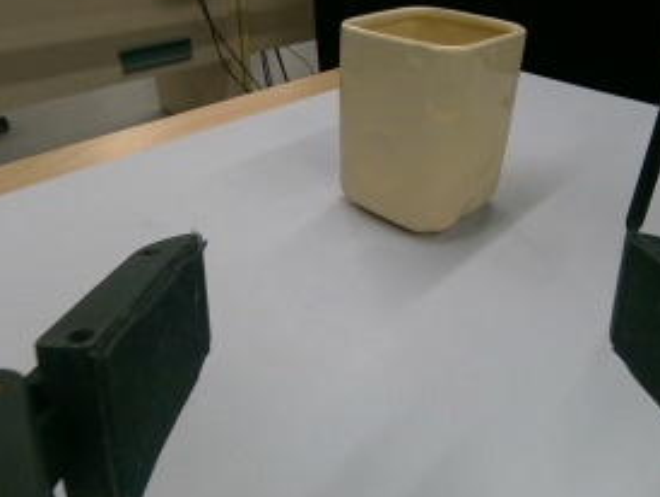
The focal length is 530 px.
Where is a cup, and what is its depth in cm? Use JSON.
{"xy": [429, 59], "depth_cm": 24.6}
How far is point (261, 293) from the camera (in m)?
0.262
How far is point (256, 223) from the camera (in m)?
0.316
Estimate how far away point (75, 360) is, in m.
0.063
